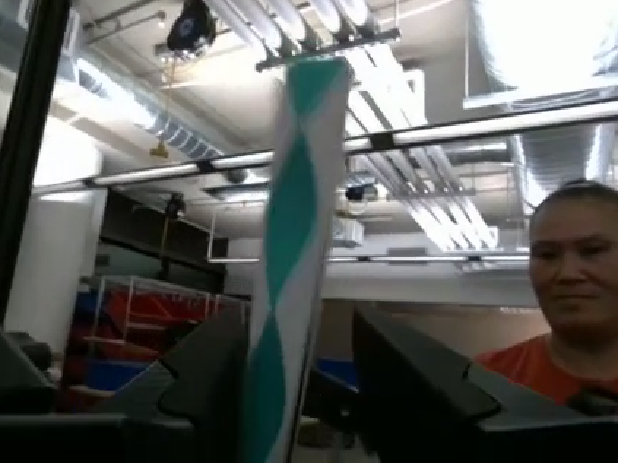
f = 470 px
[request] Is distance camera to the teal-and-white striped handle at (x=288, y=253) smaller than 0.36 feet? Yes or no?
[reply] yes
[request] What distance is there between the teal-and-white striped handle at (x=288, y=253) and the surface at (x=195, y=105) (feet)?
[reply] approximately 12.1 feet
[request] At what distance from the camera does the surface at (x=47, y=276) appear (feet)?
[reply] approximately 13.1 feet
[request] From the camera's point of view, how much farther is the surface at (x=560, y=159) than the surface at (x=271, y=393) (feet)?
[reply] approximately 10.4 feet
[request] Which of the surface at (x=393, y=262) or the surface at (x=195, y=105) is the shorter distance from the camera?
[reply] the surface at (x=195, y=105)
[request] How far away does the surface at (x=393, y=257) sit from the point where this was shot (feet)?
[reply] approximately 17.5 feet
[request] What's the range from the camera to the surface at (x=535, y=82) (feet)?
[reply] approximately 7.6 feet
